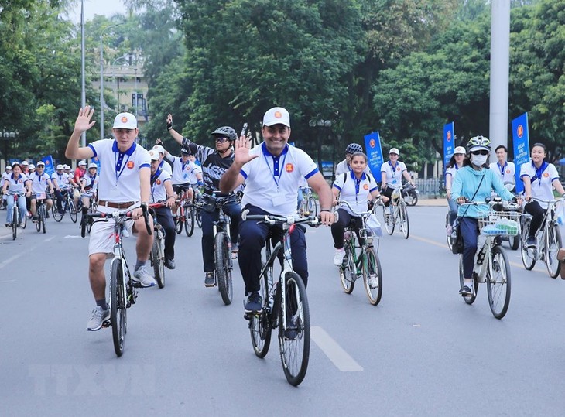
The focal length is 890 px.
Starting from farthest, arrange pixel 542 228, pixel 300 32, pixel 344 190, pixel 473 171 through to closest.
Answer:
pixel 300 32 > pixel 542 228 > pixel 344 190 > pixel 473 171

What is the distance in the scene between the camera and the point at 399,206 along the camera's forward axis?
59.8 ft

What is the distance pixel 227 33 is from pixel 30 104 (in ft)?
32.0

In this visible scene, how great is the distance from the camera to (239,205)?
33.9ft

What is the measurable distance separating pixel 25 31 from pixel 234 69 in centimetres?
1502

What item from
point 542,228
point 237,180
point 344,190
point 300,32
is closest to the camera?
point 237,180

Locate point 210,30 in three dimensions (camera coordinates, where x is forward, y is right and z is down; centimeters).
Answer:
(4222, -340, -845)

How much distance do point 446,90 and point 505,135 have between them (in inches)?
391

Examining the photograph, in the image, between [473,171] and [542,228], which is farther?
[542,228]

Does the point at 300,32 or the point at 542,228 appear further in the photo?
the point at 300,32

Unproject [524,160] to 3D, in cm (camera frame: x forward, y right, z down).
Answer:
(2227, 605, -120)

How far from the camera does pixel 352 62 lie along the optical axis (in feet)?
145

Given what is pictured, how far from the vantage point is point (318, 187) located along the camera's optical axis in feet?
21.0

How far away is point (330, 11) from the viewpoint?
145 ft

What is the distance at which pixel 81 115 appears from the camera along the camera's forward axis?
7520mm

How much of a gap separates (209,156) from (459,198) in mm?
3146

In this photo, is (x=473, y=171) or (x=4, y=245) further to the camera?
(x=4, y=245)

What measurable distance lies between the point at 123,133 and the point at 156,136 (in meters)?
63.1

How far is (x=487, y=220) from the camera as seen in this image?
9.02 metres

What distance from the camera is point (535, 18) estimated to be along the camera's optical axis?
4141 centimetres

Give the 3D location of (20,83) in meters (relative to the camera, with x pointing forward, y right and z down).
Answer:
(38.31, -11.28, -5.40)

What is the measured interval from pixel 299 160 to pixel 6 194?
50.3ft

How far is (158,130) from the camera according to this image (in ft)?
227
